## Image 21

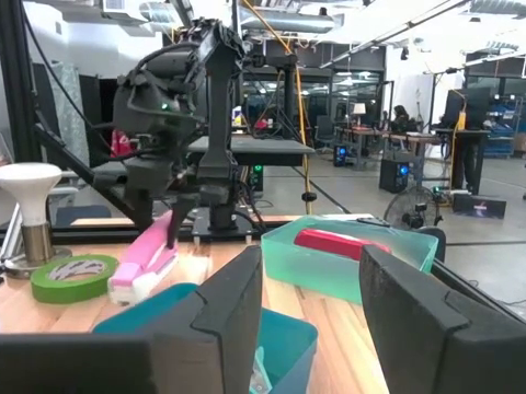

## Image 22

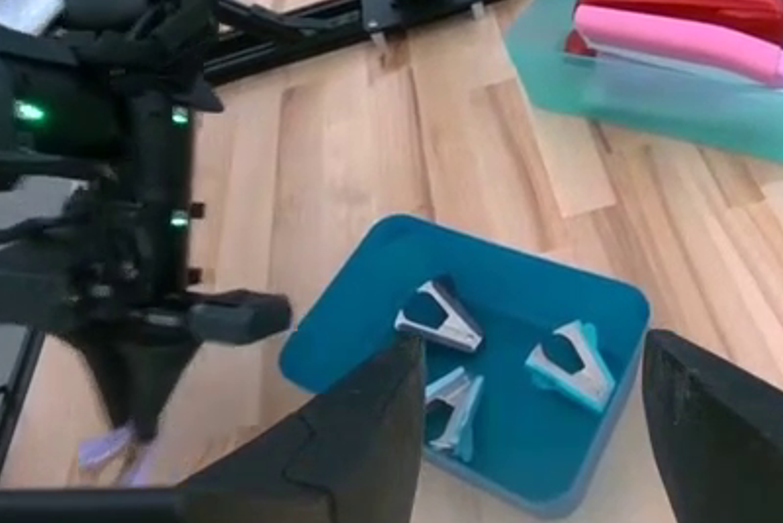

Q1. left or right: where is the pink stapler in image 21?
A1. Left

